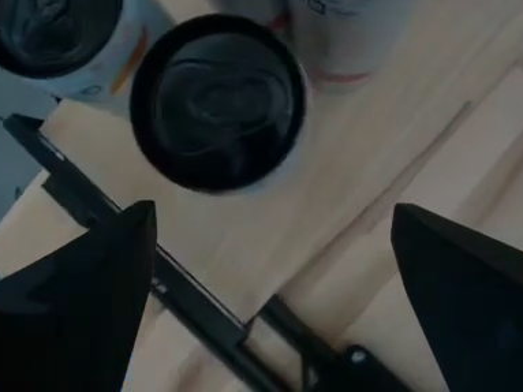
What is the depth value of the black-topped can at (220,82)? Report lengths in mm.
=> 134 millimetres
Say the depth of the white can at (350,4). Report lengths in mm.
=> 144 millimetres
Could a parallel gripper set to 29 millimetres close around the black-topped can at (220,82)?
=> no
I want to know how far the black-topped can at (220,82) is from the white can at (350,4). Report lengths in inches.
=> 2.0 inches
